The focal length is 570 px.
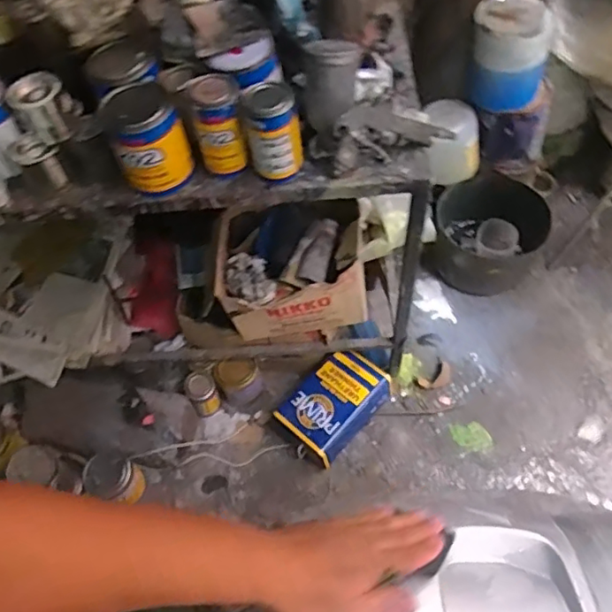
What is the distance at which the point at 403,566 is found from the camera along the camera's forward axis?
1.614 ft

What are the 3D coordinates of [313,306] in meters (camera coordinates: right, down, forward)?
(0.015, 0.001, 1.155)

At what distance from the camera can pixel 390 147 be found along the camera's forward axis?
0.871 metres

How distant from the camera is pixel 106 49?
0.836m

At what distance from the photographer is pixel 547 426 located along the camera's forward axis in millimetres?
1400

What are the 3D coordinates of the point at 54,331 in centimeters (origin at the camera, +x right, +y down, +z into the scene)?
(-60.6, 6.1, 137.6)

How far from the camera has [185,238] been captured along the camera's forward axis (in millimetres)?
1447

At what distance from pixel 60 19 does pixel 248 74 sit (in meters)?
0.320

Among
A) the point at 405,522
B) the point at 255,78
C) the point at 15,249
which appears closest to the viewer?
the point at 405,522

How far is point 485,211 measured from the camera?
1600mm

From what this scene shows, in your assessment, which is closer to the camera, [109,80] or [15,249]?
[109,80]

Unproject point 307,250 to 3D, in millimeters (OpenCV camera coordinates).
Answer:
(3, -112, 1159)

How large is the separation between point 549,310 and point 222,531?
1343 millimetres

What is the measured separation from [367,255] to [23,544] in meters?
1.061

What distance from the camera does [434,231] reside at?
1475mm

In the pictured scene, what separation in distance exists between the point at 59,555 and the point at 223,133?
1.970ft

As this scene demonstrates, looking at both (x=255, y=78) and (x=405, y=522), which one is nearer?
(x=405, y=522)

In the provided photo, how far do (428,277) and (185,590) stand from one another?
1350 mm

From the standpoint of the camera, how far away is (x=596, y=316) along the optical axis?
1.532 metres

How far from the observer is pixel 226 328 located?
1.309 meters

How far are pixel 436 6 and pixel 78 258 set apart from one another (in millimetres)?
1058

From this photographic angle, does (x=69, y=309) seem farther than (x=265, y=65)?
Yes

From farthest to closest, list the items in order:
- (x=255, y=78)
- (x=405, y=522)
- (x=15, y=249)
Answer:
(x=15, y=249), (x=255, y=78), (x=405, y=522)
